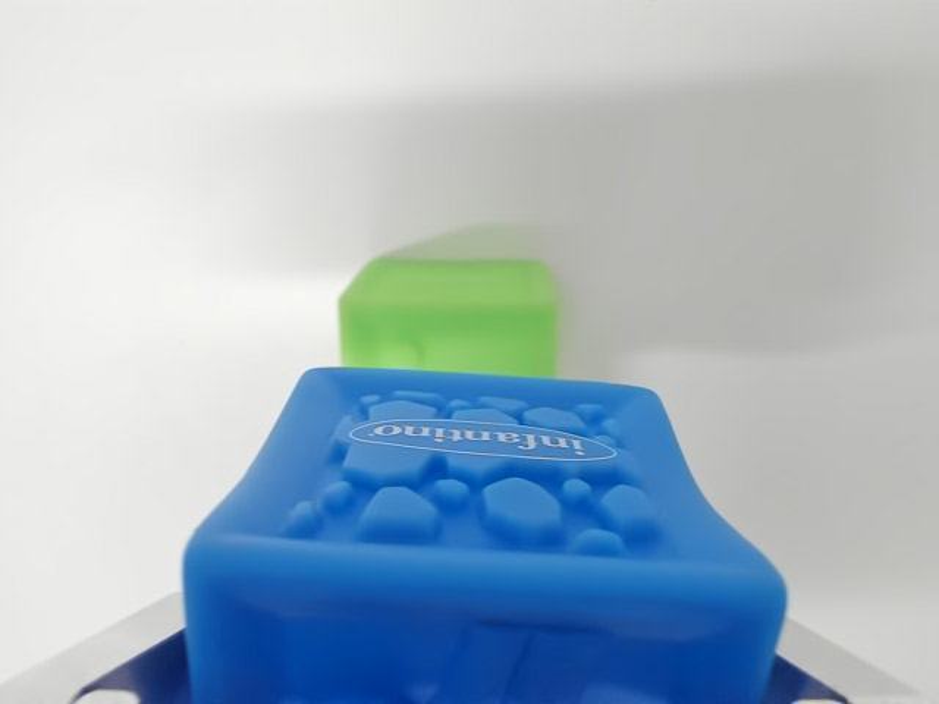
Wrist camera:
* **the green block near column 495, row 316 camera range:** 18.3cm.
